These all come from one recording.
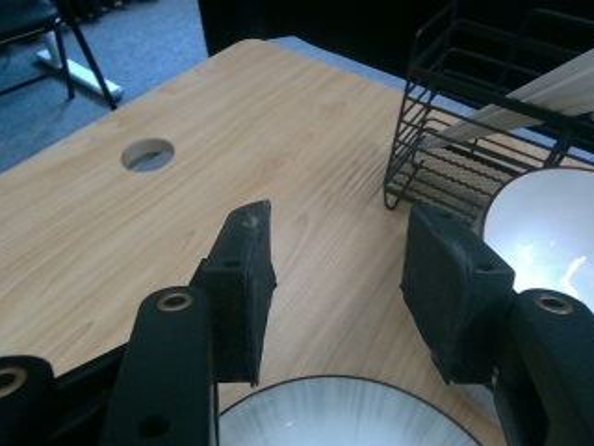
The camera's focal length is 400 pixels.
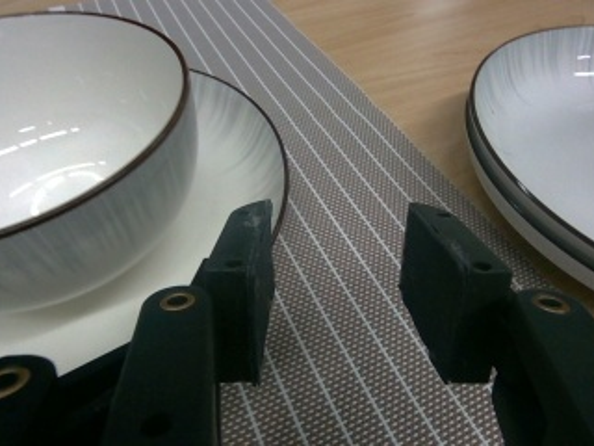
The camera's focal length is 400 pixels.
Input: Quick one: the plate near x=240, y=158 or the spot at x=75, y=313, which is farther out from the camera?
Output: the plate near x=240, y=158
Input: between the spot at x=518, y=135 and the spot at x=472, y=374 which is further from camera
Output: the spot at x=518, y=135
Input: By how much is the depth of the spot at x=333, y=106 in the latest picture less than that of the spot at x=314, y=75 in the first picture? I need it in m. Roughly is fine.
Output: 0.25 m
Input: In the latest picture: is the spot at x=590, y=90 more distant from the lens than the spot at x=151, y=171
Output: yes
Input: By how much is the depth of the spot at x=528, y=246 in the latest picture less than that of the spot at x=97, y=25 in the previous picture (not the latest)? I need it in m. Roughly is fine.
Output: 1.75 m
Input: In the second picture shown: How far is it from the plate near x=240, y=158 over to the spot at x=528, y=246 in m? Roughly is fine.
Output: around 0.13 m
